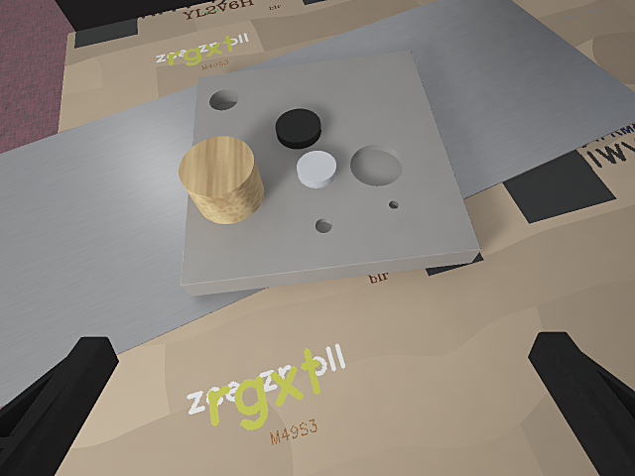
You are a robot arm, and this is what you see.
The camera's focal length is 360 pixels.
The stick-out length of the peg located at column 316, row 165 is 0.8cm.
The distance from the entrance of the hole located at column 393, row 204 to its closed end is 0.5cm.
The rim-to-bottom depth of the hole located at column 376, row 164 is 0.7cm.
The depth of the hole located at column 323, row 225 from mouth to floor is 0.5cm.
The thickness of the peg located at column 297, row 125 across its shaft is 3.7cm.
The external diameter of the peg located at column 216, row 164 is 5.1cm.
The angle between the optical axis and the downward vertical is 28°.
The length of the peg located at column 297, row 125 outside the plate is 0.8cm.
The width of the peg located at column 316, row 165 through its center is 3.0cm.
